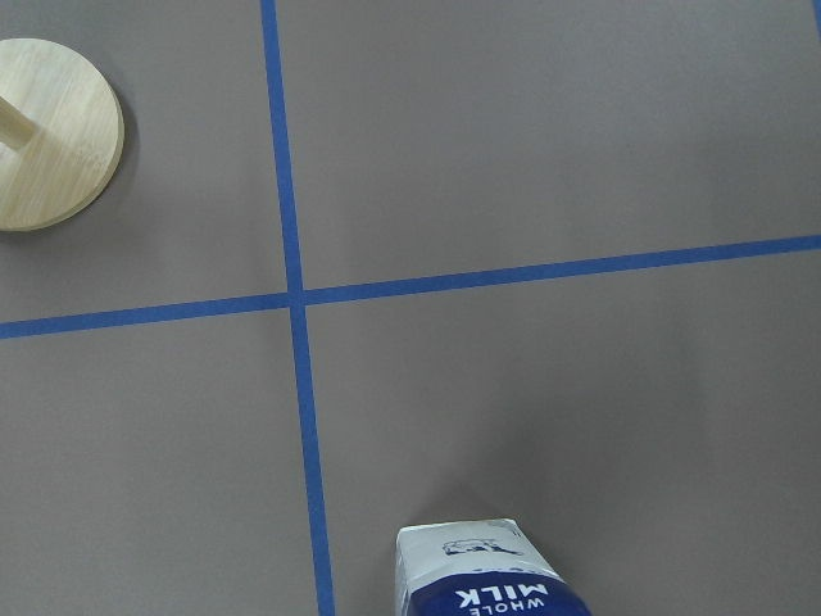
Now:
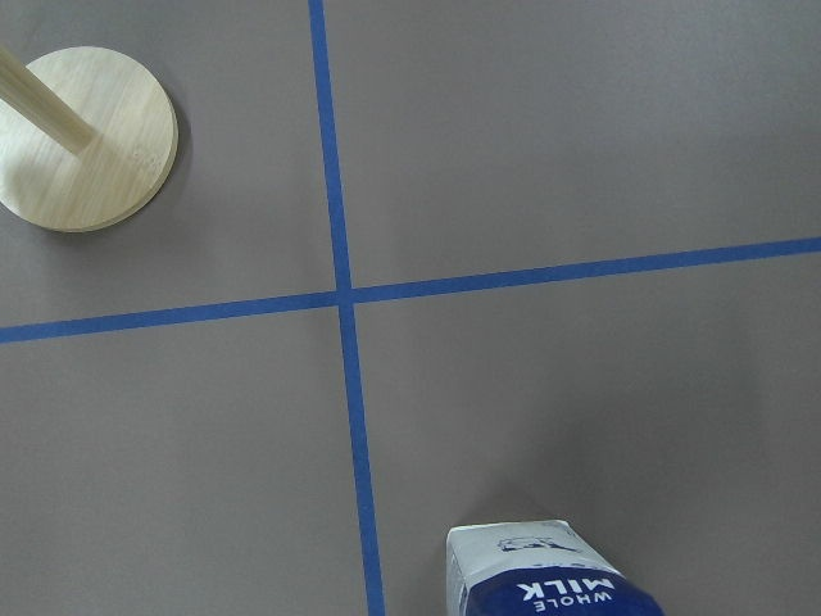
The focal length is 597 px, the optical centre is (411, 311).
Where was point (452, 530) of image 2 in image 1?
[401, 530]
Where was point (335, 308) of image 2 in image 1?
[286, 310]
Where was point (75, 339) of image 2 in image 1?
[17, 341]
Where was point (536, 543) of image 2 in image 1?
[480, 546]
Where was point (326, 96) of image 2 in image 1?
[277, 94]
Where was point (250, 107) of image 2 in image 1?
[199, 103]
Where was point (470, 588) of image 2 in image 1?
[411, 594]
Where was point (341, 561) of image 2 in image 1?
[292, 562]
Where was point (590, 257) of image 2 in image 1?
[541, 259]
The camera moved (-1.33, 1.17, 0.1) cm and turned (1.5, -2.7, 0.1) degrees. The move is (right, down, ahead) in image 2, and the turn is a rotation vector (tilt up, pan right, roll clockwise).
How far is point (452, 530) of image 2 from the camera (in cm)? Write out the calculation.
Match in image 1: (401, 530)
Lens distortion: small
Corrected for the turn = (401, 530) rotated by (-1.5, 2.7, -0.1) degrees = (430, 548)
Shift in x = 430 - 452 = -22 px
Pixels from centre = 430 - 411 = 19 px
Depth = (focal length * move right - pixels from centre * move ahead) / shift = (597 * (-1.33) - 19 * 0.1) / (-22) = (-794.01 - 1.9) / (-22) = -795.91 / (-22) = 36.2 cm
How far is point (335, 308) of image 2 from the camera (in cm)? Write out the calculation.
Match in image 1: (286, 310)
Lens distortion: small
Corrected for the turn = (286, 310) rotated by (-1.5, 2.7, -0.1) degrees = (315, 326)
Shift in x = 315 - 335 = -20 px
Pixels from centre = 315 - 411 = -96 px
Depth = (focal length * move right - pixels from centre * move ahead) / shift = (597 * (-1.33) - (-96) * 0.1) / (-20) = (-794.01 - (-9.6)) / (-20) = -784.41 / (-20) = 39.2 cm
